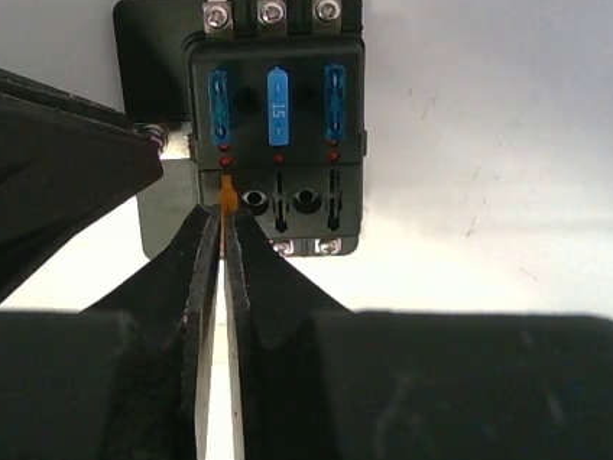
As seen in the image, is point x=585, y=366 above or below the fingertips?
Below.

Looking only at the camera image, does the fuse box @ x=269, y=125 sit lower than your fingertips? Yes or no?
No.

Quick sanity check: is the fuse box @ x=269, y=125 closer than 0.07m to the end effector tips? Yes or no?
Yes.

